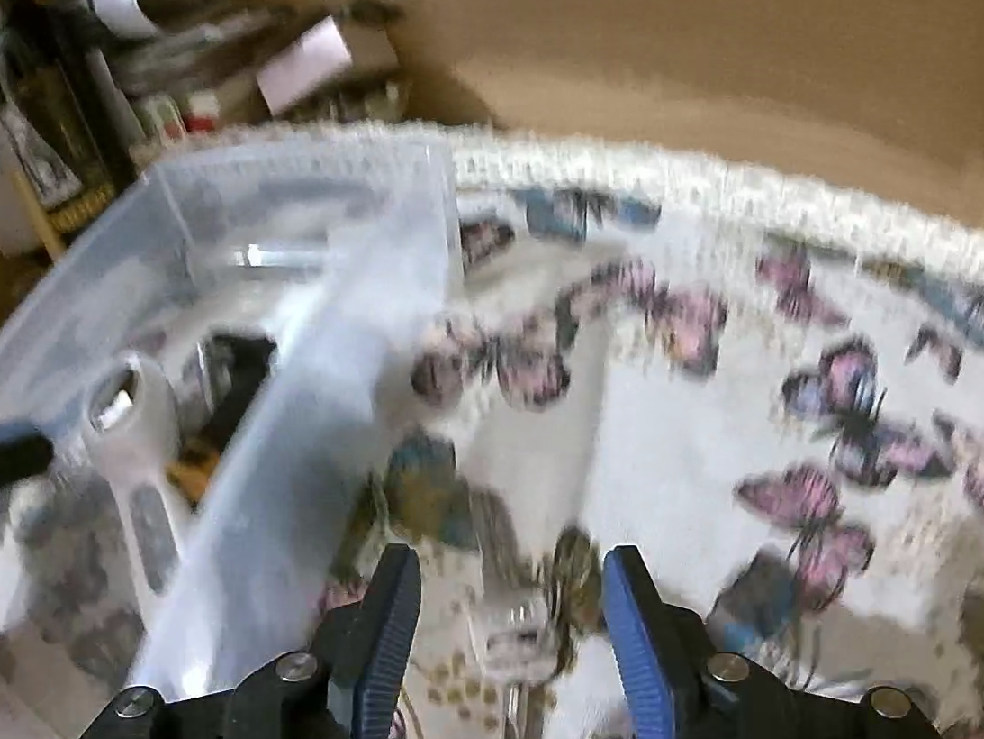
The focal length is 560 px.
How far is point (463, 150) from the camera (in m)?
0.291
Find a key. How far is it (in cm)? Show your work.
Pixel: (514, 637)
Edge pixels: (473, 652), (556, 635)
Size in the image = sqrt((556 - 473)**2 + (652 - 635)**2) = 85 px
Actual size ~ 2.5 cm
Depth = focal length * actual size / size in the image = 560 * 2.5 / 85 = 16.5 cm
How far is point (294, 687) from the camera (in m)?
0.071
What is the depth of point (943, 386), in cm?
19.7
